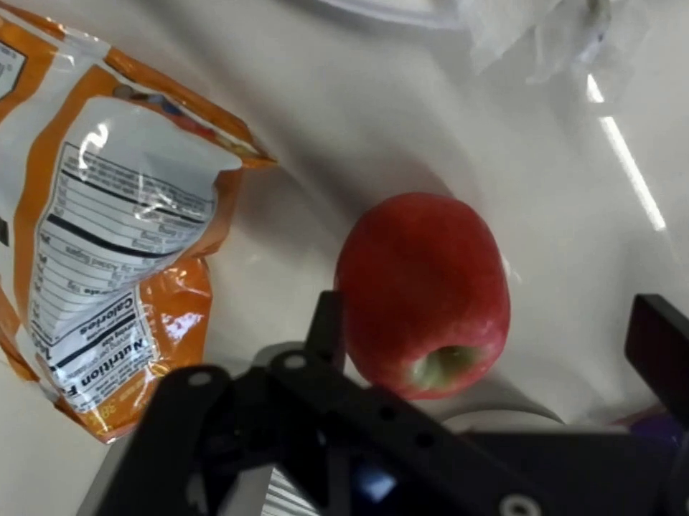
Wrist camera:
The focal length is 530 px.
Question: Does the camera see point (353, 195) at a greater distance than point (217, 71)?
Answer: Yes.

Question: Depth estimate for point (391, 94), please.
Answer: 7 inches.

Question: Could you estimate how far point (352, 216) is from the camera?
Answer: 9 inches.

Question: Where along the depth axis is point (381, 195), counting from the camera?
Answer: 9 inches.

Question: What depth would a depth sensor at the camera report for point (484, 125)?
Answer: 8 inches.

Question: Report the depth value at point (395, 124).
Answer: 8 inches.

Question: How long would a straight line from point (353, 195) to point (217, 71) be?
Answer: 3 inches.

